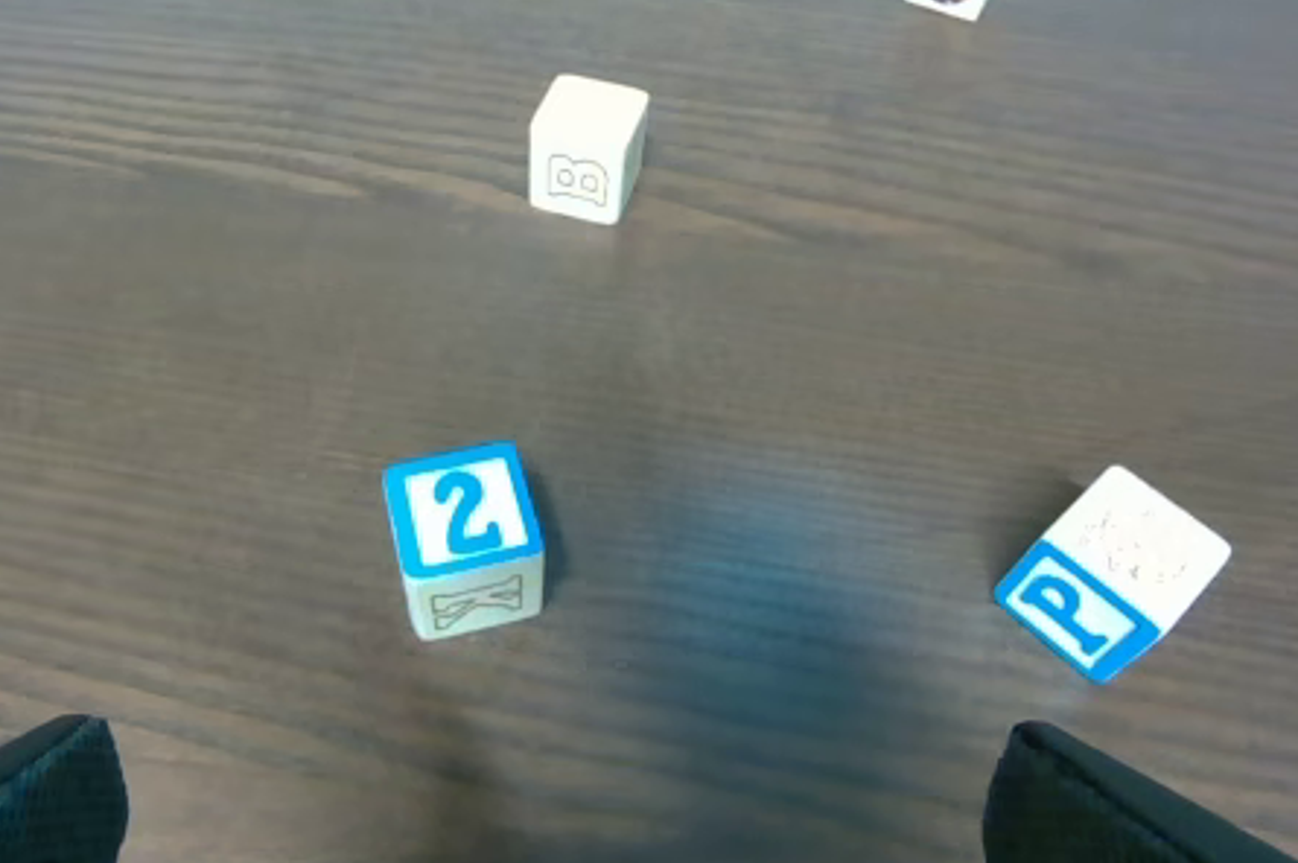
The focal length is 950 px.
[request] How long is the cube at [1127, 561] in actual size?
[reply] That's around 4.1 centimeters.
